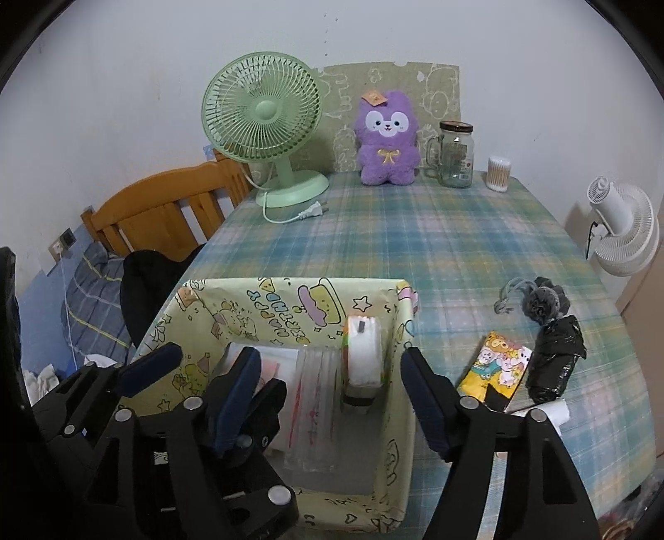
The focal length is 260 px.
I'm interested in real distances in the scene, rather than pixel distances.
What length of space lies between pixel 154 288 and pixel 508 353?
86.6 centimetres

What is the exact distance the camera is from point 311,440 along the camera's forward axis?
0.574 feet

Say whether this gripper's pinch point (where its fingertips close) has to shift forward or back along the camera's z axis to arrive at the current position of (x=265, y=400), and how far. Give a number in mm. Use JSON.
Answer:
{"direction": "back", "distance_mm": 26}

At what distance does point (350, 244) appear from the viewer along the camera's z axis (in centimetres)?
37.7

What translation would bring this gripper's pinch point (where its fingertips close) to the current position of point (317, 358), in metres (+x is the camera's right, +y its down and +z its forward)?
(-0.012, 0.027, 0.090)

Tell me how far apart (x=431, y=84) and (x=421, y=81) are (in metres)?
0.023

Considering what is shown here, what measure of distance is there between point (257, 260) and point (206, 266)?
0.100 m

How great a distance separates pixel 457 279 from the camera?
292 millimetres

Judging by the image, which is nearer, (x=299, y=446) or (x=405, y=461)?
(x=405, y=461)

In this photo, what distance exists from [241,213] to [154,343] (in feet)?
1.366

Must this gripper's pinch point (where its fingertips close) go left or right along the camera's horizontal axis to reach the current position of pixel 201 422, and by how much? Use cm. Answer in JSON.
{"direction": "left", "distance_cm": 4.3}

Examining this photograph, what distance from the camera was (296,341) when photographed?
0.748 ft

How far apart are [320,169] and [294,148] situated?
19.6cm

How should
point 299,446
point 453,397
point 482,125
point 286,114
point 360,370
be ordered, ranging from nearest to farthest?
point 453,397
point 360,370
point 299,446
point 286,114
point 482,125

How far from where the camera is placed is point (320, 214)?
45.4 cm

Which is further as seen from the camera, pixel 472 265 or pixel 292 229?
pixel 292 229

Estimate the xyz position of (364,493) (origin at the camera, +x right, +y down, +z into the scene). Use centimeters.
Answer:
(2.6, 15.6, 14.6)

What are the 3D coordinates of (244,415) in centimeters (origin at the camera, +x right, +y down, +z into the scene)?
(-3.2, 4.9, 8.5)

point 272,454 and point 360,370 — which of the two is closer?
point 360,370

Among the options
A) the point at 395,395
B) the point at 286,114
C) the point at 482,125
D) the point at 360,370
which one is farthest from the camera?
the point at 482,125

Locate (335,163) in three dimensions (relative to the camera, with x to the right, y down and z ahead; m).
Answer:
(0.015, -0.311, 0.599)

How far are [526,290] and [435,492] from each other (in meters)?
0.257

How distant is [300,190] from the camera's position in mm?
516

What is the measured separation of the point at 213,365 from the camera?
233 millimetres

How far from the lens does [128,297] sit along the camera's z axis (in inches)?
24.67

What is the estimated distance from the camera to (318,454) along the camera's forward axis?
0.554 ft

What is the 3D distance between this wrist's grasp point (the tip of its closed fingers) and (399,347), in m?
0.040
